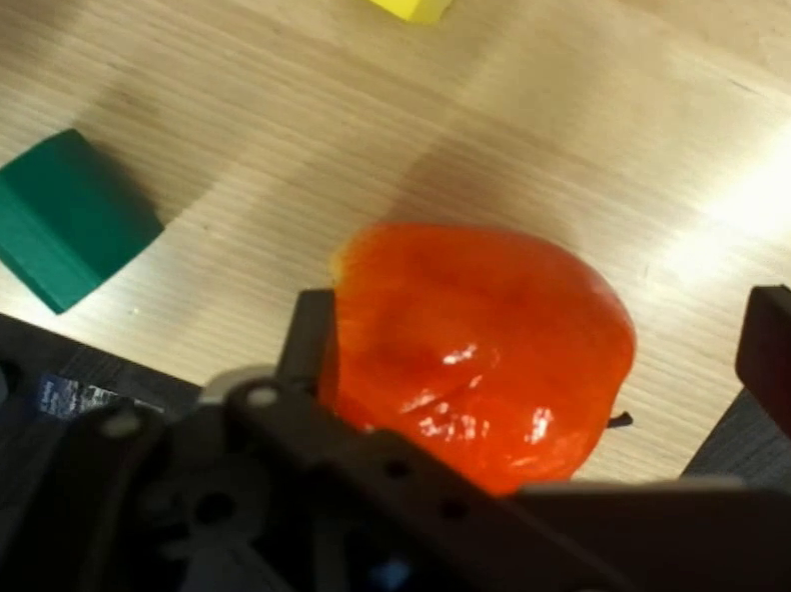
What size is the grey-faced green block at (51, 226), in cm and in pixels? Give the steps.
True span ≈ 4.3 cm
Edges: (8, 267), (113, 168)
Apparent span = sqrt((113 - 8)^2 + (267 - 168)^2) = 144 px
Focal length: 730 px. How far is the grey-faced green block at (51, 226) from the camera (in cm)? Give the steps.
Distance = focal length * true span / apparent span = 730 * 4.3 / 144 = 21.8 cm
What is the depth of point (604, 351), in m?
0.198
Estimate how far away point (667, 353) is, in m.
0.270
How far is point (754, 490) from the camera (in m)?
0.095
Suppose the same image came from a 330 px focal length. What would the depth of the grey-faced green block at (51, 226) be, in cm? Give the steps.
Distance = focal length * true span / apparent span = 330 * 4.3 / 144 = 9.9 cm
